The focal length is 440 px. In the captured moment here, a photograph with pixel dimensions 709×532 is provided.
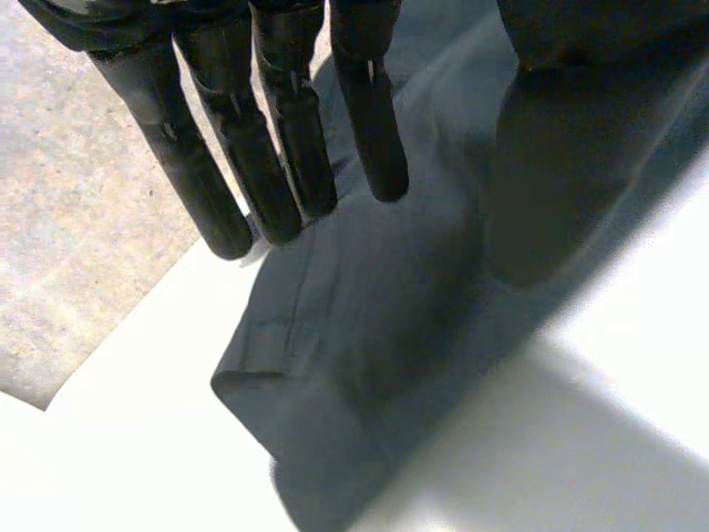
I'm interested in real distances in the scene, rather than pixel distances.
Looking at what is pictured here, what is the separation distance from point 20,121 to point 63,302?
0.837 ft

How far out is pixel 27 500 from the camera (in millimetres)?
468

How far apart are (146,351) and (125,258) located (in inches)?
7.98

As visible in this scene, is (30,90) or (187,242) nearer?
(30,90)

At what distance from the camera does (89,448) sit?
45.5 centimetres

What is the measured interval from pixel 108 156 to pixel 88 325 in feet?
0.849

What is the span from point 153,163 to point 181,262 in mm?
154

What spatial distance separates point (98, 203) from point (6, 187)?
107 mm

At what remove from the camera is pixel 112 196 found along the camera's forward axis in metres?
0.635

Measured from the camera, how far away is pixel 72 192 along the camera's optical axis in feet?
2.006

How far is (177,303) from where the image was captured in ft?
1.885

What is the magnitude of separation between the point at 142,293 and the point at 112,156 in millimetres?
211

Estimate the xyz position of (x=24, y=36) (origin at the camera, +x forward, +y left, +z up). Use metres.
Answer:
(0.545, 0.417, 0.295)

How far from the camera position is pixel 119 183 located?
2.084 ft

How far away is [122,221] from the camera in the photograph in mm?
650

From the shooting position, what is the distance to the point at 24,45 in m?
0.547

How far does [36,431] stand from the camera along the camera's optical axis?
60.6 centimetres

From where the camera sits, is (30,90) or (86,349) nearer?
(30,90)

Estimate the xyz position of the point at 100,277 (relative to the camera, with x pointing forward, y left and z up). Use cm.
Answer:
(65.7, 38.8, -1.2)

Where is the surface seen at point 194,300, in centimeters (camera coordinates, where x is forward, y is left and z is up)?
(54.3, 20.2, -3.9)
